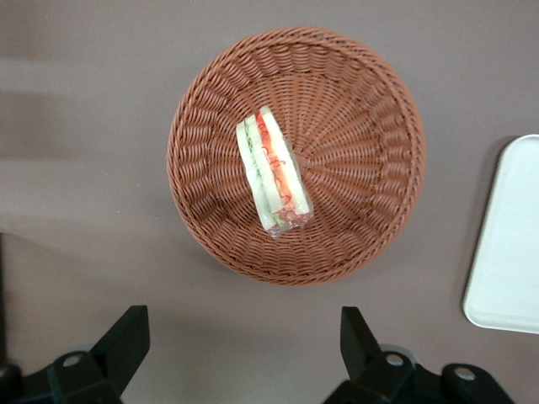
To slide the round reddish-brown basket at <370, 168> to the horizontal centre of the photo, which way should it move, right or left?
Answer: left
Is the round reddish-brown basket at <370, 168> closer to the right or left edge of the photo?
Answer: right
